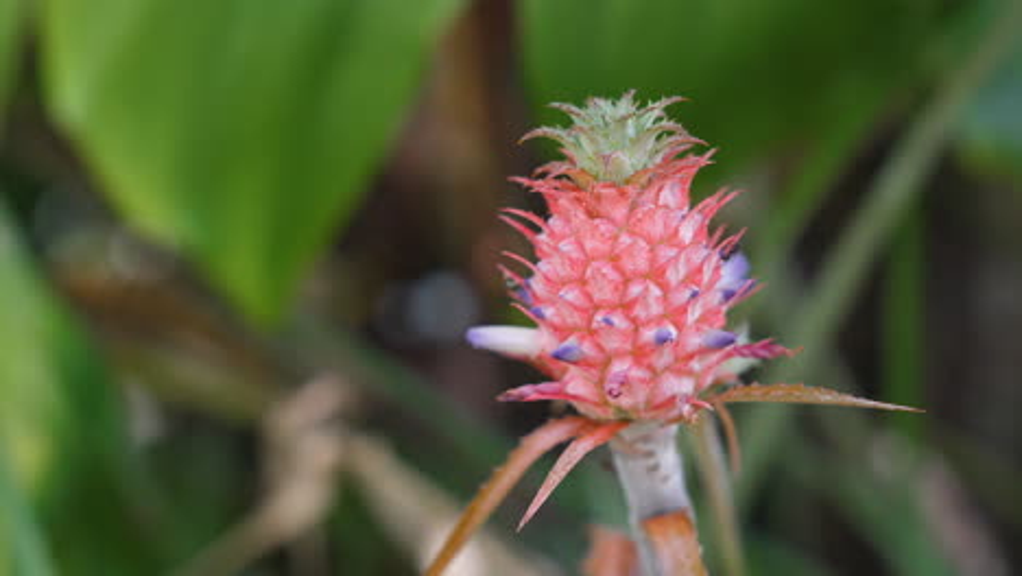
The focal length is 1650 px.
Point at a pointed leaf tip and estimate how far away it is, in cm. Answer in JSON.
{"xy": [802, 398], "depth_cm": 36.1}
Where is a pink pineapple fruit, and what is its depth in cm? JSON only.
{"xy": [625, 271], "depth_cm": 38.3}
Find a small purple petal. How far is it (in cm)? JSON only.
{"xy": [505, 339], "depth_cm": 40.1}
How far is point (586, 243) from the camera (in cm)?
38.4
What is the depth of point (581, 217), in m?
0.383
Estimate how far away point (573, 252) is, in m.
0.386
